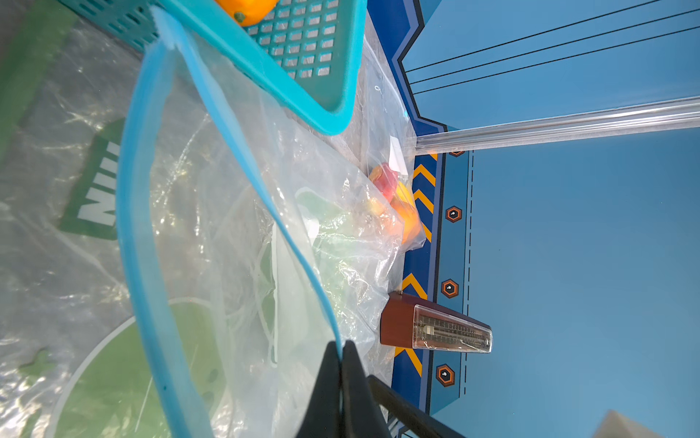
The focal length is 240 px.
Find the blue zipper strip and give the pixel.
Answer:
(133,227)

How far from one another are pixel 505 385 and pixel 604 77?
651mm

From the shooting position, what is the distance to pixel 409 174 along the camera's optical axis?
0.684m

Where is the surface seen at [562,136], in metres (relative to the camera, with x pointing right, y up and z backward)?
(0.564, 0.188, -0.629)

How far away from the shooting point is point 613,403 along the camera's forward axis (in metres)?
0.469

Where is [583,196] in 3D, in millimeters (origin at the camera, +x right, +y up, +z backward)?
(574, 40, -582)

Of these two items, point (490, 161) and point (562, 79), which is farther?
point (490, 161)

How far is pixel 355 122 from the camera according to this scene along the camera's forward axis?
0.405 metres

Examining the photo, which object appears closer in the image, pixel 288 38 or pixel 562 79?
pixel 288 38

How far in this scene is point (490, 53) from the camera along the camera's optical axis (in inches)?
19.76

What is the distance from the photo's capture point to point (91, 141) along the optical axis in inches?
5.34

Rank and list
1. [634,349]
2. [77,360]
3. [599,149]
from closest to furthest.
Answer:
[77,360], [634,349], [599,149]

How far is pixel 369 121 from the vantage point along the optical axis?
0.449 m

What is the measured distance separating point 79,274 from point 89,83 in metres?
0.098

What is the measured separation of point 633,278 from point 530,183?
0.871ft

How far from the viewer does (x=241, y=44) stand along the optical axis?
96 mm

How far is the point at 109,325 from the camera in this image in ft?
0.471

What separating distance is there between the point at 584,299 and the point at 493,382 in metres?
0.262
